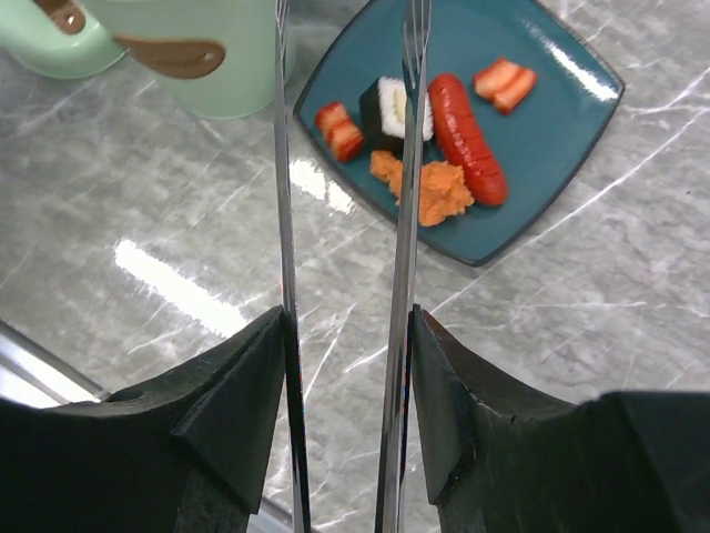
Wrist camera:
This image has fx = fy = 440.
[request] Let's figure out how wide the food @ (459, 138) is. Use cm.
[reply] roughly 2.8 centimetres
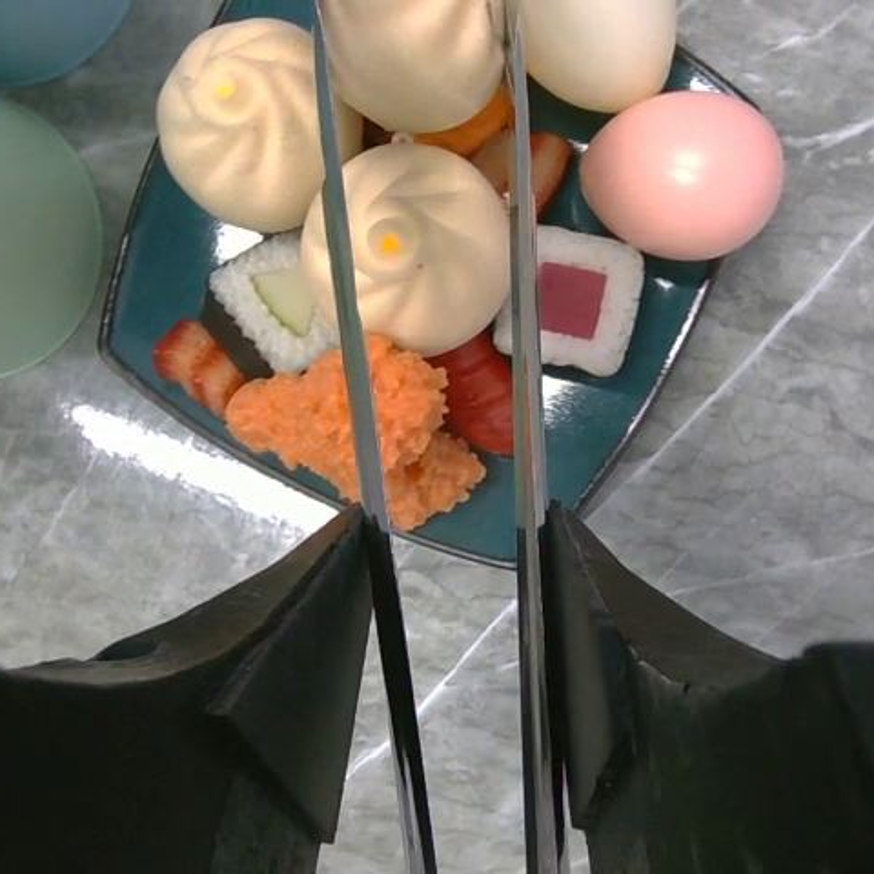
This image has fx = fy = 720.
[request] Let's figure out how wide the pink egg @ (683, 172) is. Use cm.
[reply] roughly 5.7 centimetres
